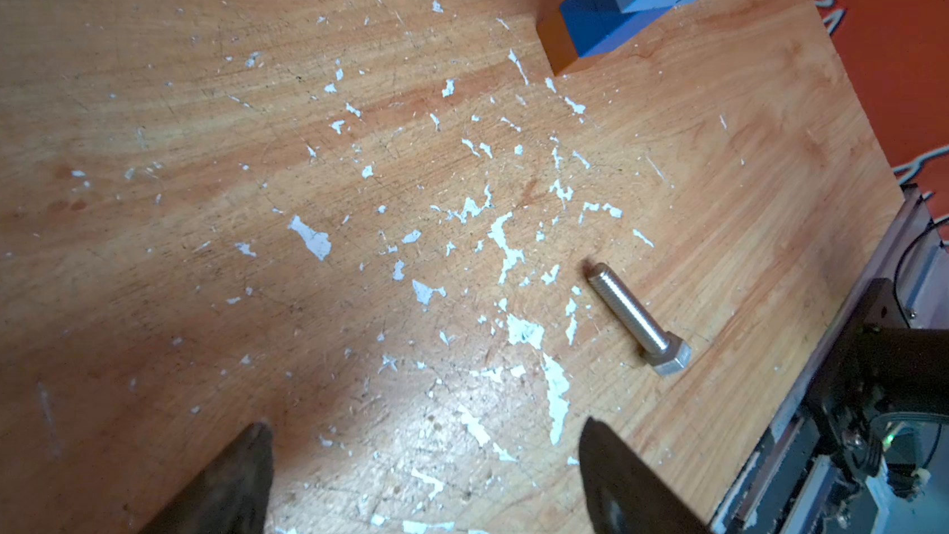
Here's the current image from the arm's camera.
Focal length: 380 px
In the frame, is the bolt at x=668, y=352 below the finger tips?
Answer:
no
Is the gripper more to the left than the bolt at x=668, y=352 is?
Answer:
yes
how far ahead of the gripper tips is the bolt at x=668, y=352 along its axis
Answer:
90 mm
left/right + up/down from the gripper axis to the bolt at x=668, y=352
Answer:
133 mm right and 61 mm down
